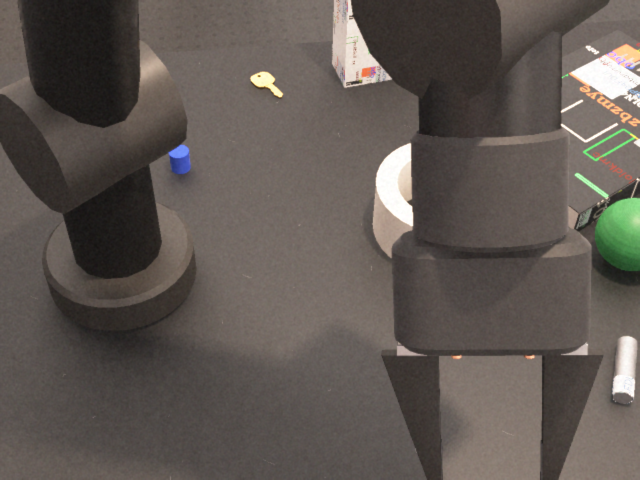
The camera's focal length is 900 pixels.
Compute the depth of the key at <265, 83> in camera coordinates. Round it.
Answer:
Somewhere near 86 centimeters.
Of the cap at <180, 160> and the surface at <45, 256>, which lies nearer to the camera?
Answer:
It's the surface at <45, 256>.
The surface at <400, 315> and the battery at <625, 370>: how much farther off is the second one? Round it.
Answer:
20 centimeters more distance.
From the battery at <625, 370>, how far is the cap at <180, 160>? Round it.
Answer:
roughly 40 centimeters
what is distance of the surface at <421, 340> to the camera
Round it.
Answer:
It's about 42 centimeters away.
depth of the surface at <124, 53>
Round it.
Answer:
The surface at <124, 53> sits about 52 centimeters away.
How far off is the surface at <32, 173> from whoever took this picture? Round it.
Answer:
I'd say 58 centimeters.
